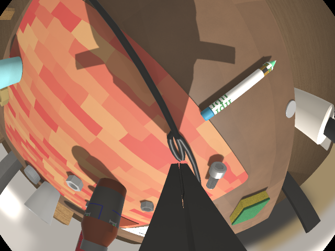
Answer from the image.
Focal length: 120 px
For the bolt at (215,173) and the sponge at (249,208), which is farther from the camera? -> sponge
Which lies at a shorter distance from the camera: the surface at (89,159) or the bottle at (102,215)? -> bottle at (102,215)
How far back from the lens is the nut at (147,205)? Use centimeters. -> 16.3
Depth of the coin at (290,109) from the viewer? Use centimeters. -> 10.1
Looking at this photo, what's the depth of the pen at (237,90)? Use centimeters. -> 8.7
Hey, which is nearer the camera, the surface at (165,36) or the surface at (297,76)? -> surface at (165,36)
